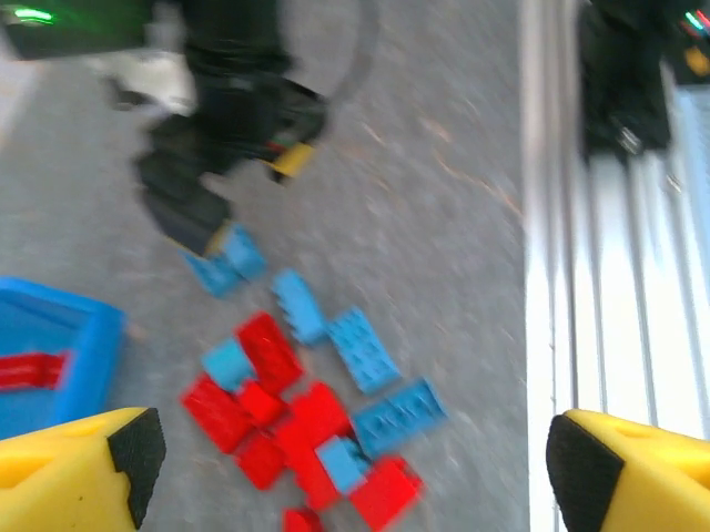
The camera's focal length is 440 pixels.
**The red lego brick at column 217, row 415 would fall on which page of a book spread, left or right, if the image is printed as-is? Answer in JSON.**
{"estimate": "left"}

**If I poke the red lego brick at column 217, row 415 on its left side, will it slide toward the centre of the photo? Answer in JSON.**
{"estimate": "yes"}

